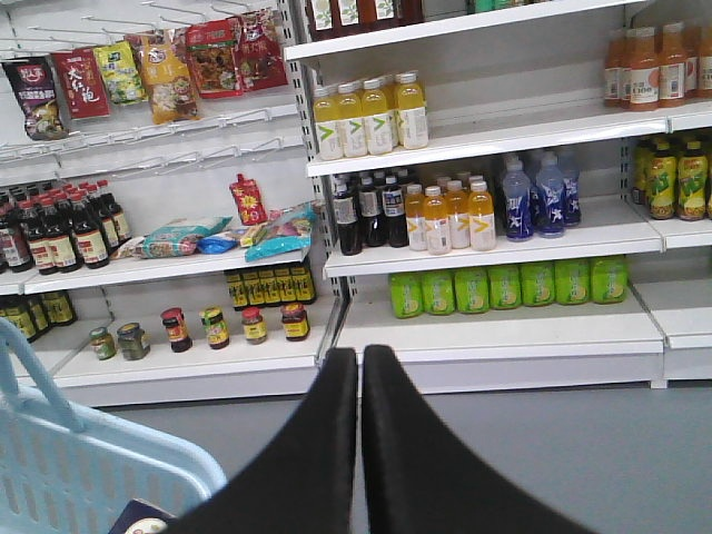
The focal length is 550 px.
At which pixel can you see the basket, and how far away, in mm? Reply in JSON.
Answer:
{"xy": [78, 468], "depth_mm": 341}

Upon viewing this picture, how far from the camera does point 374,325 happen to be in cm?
163.9

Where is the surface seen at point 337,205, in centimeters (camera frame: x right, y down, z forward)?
(-4.9, -13.0, 159.9)

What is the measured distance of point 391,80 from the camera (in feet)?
4.50

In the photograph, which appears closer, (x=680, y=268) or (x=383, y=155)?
(x=383, y=155)

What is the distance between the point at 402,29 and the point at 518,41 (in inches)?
21.60

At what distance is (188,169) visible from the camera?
1.90m

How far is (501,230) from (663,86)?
0.54 metres

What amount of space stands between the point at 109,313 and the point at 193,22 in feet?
3.70

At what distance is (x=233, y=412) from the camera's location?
173.3cm

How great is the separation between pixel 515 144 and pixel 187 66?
106.4 centimetres

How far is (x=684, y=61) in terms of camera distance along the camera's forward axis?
137.7cm

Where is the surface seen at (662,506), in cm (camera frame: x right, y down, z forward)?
(63.0, 52.6, 113.0)

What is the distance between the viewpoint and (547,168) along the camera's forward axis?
1.40 m

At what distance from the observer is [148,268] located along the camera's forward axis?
5.508 ft

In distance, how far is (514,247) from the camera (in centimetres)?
140.3

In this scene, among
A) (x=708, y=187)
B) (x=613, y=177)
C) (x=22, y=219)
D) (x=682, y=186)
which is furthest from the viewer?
(x=22, y=219)

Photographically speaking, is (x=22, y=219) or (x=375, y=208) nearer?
(x=375, y=208)
